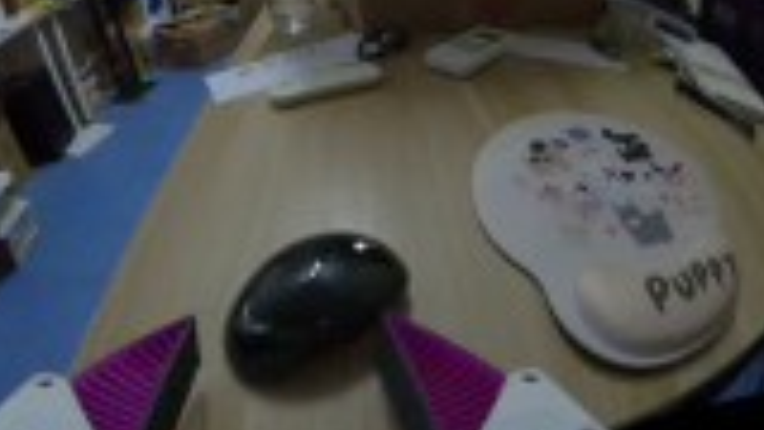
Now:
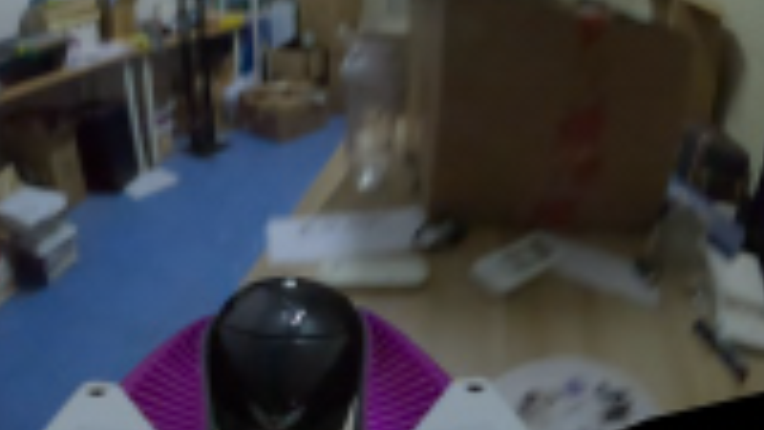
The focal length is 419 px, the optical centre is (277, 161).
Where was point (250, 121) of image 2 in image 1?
[171, 54]
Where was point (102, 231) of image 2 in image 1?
[55, 198]
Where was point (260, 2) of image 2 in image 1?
out of view
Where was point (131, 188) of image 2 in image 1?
[71, 149]
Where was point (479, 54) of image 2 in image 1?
out of view
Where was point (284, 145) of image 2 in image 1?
[209, 68]
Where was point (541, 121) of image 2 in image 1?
out of view
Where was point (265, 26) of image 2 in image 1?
out of view
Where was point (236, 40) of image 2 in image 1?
out of view
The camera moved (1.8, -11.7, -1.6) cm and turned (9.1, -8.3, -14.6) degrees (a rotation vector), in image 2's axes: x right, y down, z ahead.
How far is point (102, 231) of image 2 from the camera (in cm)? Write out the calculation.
Same point in image 1: (55, 198)
Lens distortion: too large to triangulate
Estimated depth ≈ 186.4 cm
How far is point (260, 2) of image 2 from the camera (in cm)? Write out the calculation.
Same point in image 1: out of view, so can't triangulate
Estimated depth ≈ 337.8 cm
